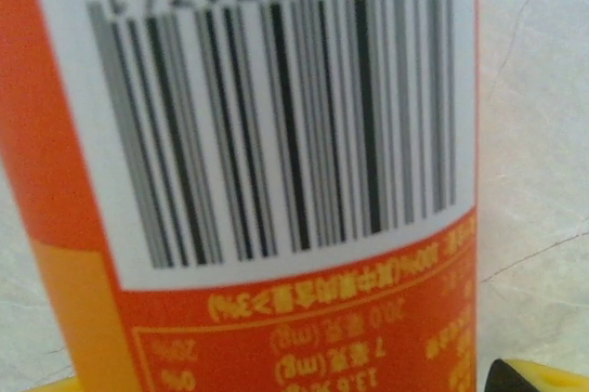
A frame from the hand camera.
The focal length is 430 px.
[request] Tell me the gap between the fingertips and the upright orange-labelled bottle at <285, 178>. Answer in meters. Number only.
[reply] 0.072
